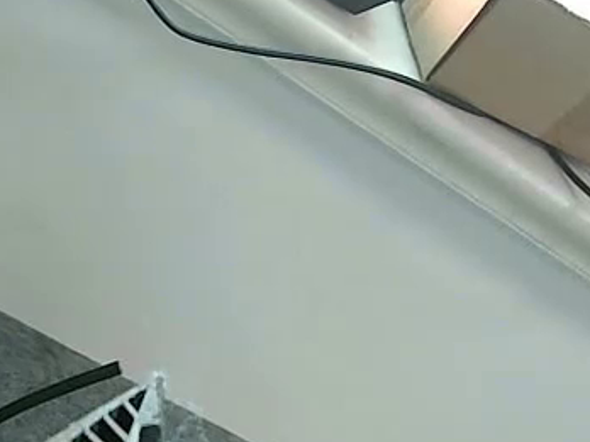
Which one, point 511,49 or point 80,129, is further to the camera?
point 80,129

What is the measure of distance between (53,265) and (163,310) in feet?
0.222

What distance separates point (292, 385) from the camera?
17.89 inches

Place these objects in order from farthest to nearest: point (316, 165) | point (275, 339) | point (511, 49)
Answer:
point (275, 339) → point (316, 165) → point (511, 49)

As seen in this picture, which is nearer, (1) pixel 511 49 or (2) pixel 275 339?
(1) pixel 511 49

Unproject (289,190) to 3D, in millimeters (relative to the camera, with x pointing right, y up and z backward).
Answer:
(-3, 14, -368)

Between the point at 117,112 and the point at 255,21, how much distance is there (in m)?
0.097

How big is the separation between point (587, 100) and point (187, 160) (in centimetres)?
17.1

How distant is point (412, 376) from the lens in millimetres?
436

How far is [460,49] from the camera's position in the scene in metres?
0.300

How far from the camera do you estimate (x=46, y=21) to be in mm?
331

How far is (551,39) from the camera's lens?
297 mm

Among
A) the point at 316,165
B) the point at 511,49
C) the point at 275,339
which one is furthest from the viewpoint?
the point at 275,339

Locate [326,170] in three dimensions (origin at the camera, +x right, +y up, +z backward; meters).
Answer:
(0.014, 0.023, -0.357)

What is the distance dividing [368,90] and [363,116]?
0.014m

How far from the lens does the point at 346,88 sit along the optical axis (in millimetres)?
310

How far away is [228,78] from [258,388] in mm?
206

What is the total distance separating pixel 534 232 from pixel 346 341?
125mm

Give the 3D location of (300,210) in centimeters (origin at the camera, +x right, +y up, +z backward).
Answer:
(0.3, 0.5, -37.4)

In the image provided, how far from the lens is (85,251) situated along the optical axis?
41.2 centimetres

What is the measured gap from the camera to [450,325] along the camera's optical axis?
407 mm

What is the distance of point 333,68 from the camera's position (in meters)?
0.305

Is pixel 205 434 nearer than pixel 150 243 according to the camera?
No
